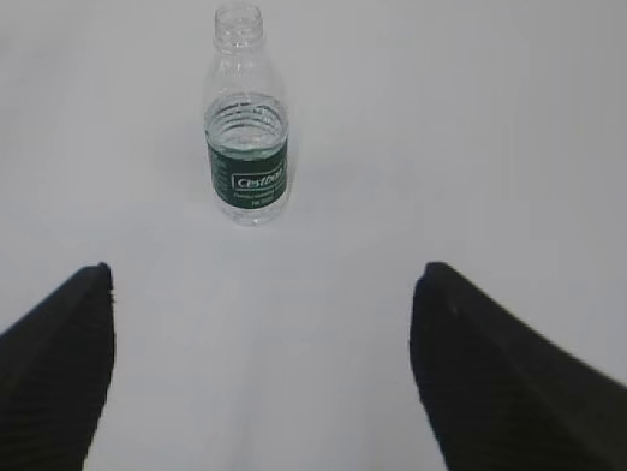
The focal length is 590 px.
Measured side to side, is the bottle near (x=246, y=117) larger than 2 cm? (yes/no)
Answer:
Yes
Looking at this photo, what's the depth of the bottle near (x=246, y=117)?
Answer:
15.3 in
